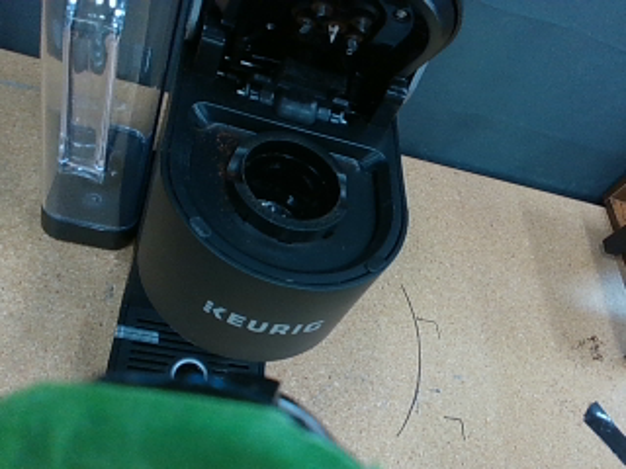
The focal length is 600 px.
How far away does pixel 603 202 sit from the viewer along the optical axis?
2.780 ft

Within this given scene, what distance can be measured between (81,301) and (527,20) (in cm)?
52.3

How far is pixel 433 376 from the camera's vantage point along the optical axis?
576 millimetres

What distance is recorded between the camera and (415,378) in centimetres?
56.7

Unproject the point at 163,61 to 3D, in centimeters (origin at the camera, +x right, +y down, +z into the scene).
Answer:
(-9.9, -10.7, 37.4)

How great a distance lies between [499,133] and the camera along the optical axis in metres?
0.759

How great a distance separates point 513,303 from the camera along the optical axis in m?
0.670

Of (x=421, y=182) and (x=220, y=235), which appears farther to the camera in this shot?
(x=421, y=182)

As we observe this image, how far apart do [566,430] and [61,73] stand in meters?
0.548

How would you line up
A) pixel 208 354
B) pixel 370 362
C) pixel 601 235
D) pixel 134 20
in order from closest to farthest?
pixel 134 20 < pixel 208 354 < pixel 370 362 < pixel 601 235

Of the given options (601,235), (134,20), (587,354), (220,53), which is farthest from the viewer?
(601,235)

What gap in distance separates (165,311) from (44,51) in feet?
0.619

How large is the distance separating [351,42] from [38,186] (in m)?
0.375

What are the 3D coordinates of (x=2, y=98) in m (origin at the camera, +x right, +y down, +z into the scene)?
(-0.304, -0.129, 0.574)

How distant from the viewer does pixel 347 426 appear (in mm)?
514

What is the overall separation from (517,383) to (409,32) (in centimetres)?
44.8

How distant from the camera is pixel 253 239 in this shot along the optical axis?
0.845ft

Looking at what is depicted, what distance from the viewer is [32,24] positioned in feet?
1.961

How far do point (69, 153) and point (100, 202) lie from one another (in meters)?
0.126

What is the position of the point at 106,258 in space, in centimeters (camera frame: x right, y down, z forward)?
(-18.6, 2.2, 51.9)

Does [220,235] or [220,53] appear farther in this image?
[220,53]

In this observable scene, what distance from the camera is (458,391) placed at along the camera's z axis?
1.891 feet

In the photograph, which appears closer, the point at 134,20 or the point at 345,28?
the point at 345,28
